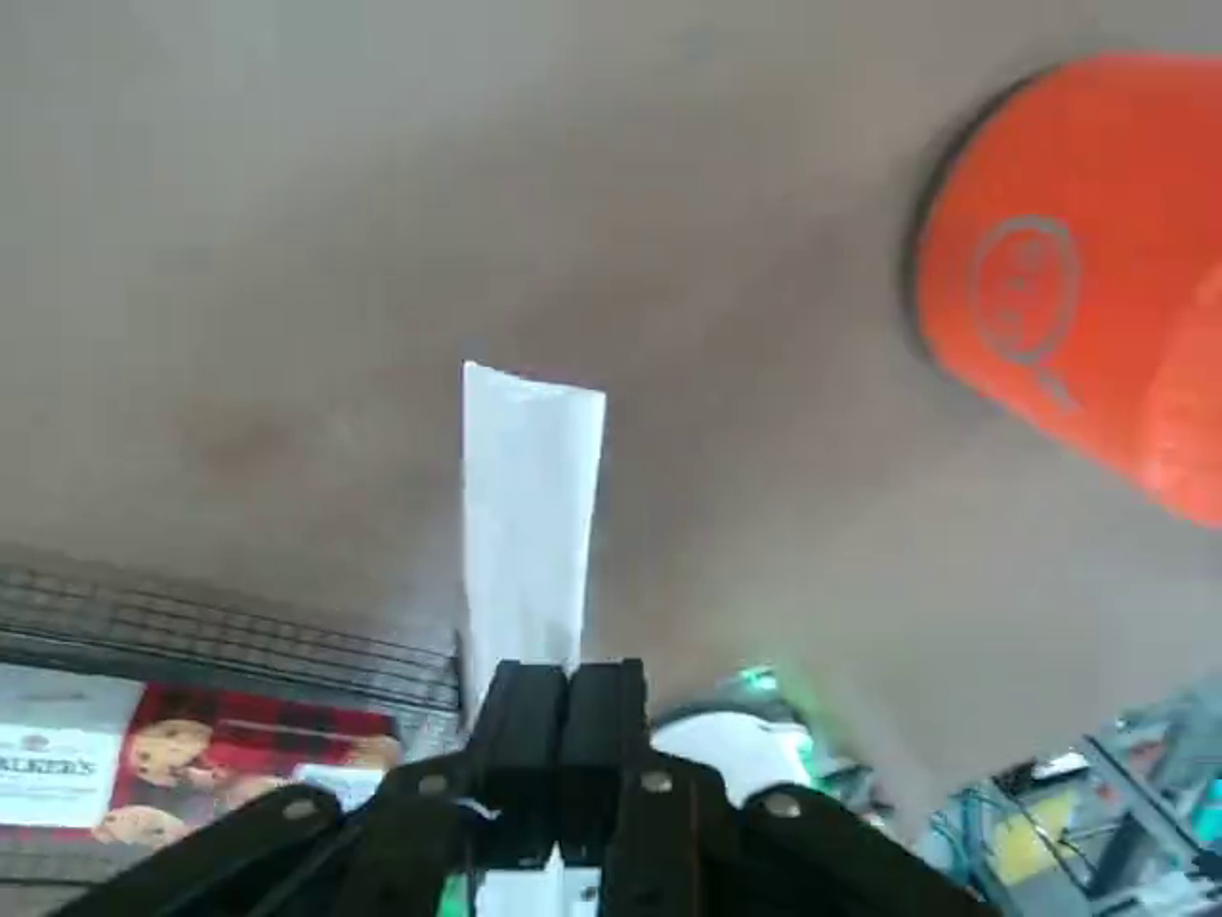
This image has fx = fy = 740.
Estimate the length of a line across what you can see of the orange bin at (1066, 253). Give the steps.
Real size: about 18.1 cm
Opposite edges: (1065, 65), (1065, 440)
Apparent size = 440 - 65 = 375 px
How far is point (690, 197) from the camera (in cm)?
36.3
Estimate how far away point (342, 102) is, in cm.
30.8
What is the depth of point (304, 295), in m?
0.34
